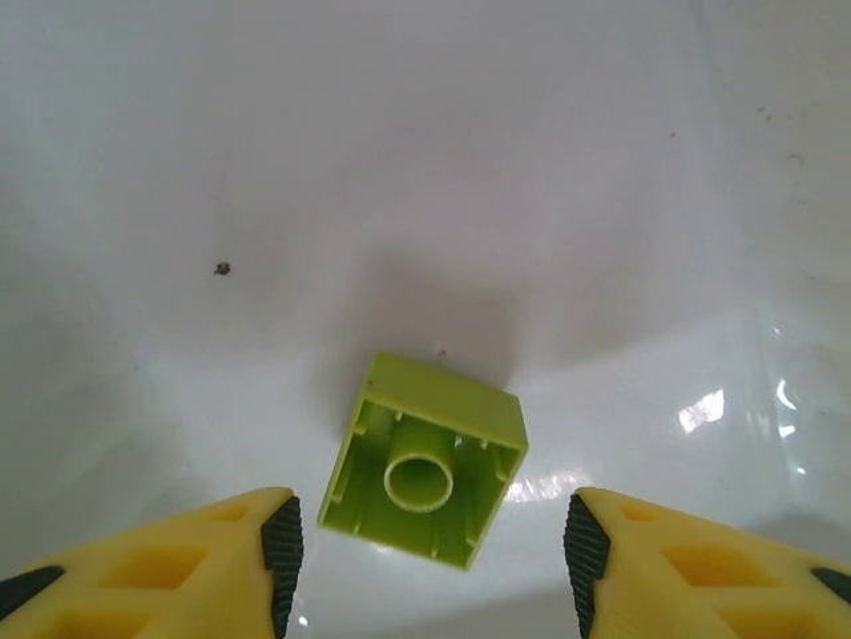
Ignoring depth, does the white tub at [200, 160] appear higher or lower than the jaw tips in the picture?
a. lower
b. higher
b. higher
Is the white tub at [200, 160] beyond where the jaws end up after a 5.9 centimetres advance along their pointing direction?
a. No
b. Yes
a. No
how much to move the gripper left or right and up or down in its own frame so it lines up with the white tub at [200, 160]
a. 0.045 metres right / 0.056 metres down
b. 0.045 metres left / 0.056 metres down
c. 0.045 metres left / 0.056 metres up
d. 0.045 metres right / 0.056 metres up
c. 0.045 metres left / 0.056 metres up
